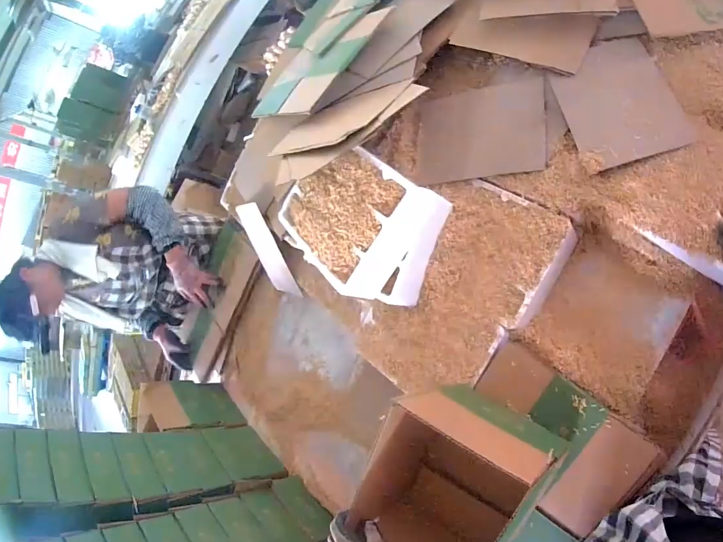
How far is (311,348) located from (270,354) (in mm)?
151

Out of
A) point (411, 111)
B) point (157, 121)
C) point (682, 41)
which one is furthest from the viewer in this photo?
point (157, 121)

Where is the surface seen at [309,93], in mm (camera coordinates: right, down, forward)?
(-117, -331, 710)

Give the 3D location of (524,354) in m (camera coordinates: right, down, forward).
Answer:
(0.227, 0.118, 0.523)

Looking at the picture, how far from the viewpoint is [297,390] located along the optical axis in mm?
933

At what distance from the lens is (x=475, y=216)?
23.87 inches

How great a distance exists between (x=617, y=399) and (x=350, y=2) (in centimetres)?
104.7

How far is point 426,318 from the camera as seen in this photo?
64.0cm

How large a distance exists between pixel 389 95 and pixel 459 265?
30.1cm

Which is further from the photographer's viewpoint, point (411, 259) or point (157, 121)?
point (157, 121)

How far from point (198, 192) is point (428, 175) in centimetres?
232.5

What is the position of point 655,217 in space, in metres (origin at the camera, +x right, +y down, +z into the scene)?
(0.375, -0.079, 0.416)

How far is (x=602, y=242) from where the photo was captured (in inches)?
21.19

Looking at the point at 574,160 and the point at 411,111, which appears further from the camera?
the point at 411,111

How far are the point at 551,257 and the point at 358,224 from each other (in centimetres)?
28.1

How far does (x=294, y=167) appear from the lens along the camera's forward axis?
0.612 metres

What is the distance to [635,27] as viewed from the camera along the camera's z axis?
46.9 cm

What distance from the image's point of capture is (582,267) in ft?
1.834

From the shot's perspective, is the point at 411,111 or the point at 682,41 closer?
the point at 682,41

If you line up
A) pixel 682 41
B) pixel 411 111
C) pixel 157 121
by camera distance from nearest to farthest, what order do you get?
pixel 682 41
pixel 411 111
pixel 157 121

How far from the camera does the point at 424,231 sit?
60.3 centimetres

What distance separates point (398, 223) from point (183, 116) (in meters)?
2.107

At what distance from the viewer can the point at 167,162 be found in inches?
86.44
